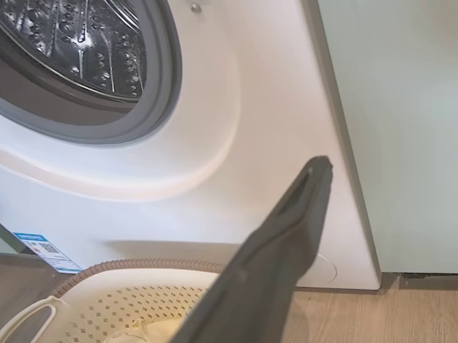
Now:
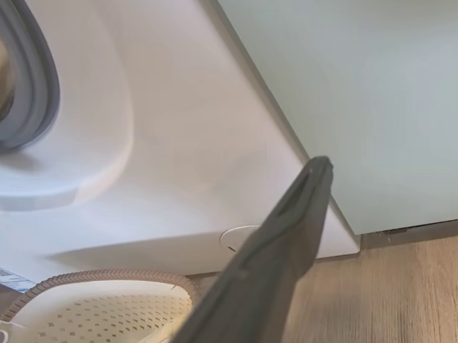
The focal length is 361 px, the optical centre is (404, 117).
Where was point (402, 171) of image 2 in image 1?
[437, 220]
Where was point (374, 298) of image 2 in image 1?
[386, 335]
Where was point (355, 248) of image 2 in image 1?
[375, 284]
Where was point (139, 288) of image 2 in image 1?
[182, 285]
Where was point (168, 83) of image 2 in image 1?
[273, 117]
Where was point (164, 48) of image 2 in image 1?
[280, 92]
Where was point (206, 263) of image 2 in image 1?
hidden
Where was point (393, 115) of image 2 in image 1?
[441, 172]
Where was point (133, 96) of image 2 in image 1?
[241, 122]
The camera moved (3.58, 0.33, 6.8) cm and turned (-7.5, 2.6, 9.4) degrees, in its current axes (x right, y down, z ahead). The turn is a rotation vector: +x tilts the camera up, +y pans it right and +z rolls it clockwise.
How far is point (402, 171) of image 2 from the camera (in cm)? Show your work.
Match in image 1: (437, 220)
Lens distortion: small
With the camera's turn undone = (437, 220) rotated by (7.5, -2.6, -9.4) degrees = (432, 165)
Shift in x = 432 - 402 = 30 px
Pixels from centre = 432 - 404 = 28 px
Depth = (focal length * move right - pixels from centre * move ahead) / shift = (361 * 3.58 - 28 * 6.8) / 30 = (1292.38 - 190.4) / 30 = 1101.98 / 30 = 36.7 cm
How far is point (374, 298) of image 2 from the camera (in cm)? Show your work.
Match in image 1: (386, 335)
Lens distortion: small
With the camera's turn undone = (386, 335) rotated by (7.5, -2.6, -9.4) degrees = (401, 277)
Shift in x = 401 - 374 = 27 px
Pixels from centre = 401 - 404 = -3 px
Depth = (focal length * move right - pixels from centre * move ahead) / shift = (361 * 3.58 - (-3) * 6.8) / 27 = (1292.38 - (-20.4)) / 27 = 1312.78 / 27 = 48.6 cm
